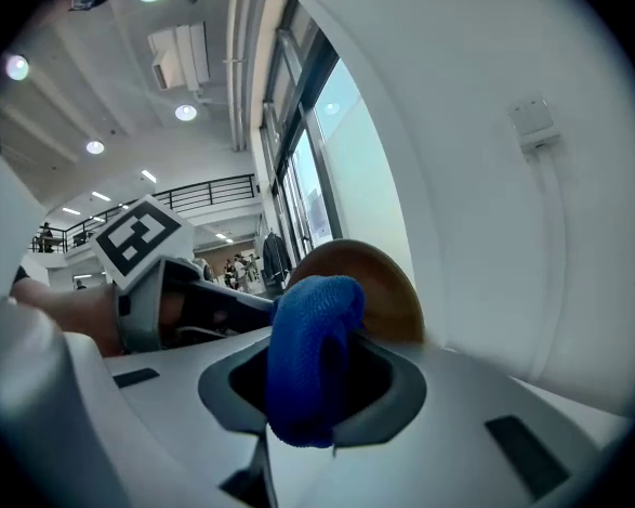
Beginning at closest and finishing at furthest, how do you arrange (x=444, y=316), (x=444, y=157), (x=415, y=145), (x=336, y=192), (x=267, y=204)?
1. (x=444, y=157)
2. (x=415, y=145)
3. (x=444, y=316)
4. (x=336, y=192)
5. (x=267, y=204)

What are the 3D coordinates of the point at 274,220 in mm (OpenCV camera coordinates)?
(-1050, -810, 3834)

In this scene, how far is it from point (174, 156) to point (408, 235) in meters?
6.305

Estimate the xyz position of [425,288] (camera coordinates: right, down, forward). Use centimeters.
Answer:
(31.4, 10.3, 42.5)

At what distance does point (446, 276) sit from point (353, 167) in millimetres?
1018

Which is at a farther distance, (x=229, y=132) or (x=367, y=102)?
(x=229, y=132)

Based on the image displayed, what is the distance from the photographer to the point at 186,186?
3.862 m

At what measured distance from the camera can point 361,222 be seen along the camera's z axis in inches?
47.16

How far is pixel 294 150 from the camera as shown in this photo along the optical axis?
1.977m

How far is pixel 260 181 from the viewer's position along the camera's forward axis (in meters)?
3.724

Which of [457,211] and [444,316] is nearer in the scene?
[457,211]

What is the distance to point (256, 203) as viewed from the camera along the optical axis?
4.555 metres

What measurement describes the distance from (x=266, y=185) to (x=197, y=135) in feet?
10.506

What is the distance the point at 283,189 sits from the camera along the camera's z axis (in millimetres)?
2880

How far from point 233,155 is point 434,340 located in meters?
5.927

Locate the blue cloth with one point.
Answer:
[311, 347]

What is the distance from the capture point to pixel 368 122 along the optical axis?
2.704ft

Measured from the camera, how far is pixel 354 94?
825 millimetres
